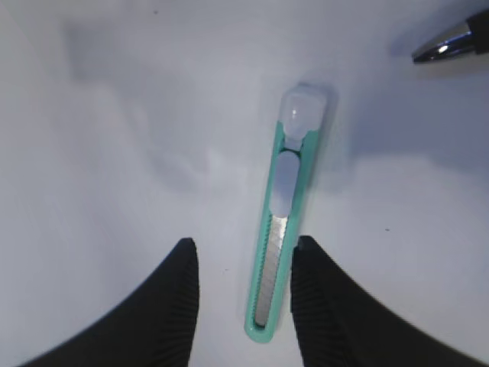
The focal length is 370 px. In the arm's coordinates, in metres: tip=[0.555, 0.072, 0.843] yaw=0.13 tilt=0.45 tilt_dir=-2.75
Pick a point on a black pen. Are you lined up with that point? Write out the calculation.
Black pen: at (467, 38)
Spot straight below the gripper: (275, 195)
Error right in the picture ≈ 0.049 m
Error up in the picture ≈ 0.061 m
Picture right, in the arm's axes = (cos(yaw), sin(yaw)) = (cos(0.13), sin(0.13)) = (0.992, 0.130)
Picture up, in the arm's axes = (-sin(yaw), cos(yaw)) = (-0.130, 0.992)
Move = error right × picture right + error up × picture up = 0.049 × (0.992, 0.130) + 0.061 × (-0.130, 0.992) = (0.041, 0.067) m
Target = tip + move = (0.555, 0.072) + (0.041, 0.067) = (0.596, 0.139) m
Length of the move = √(0.041² + 0.067²) = 0.079 m
Lined up (within 0.02 m)? 0.079 ≥ 0.02, so no
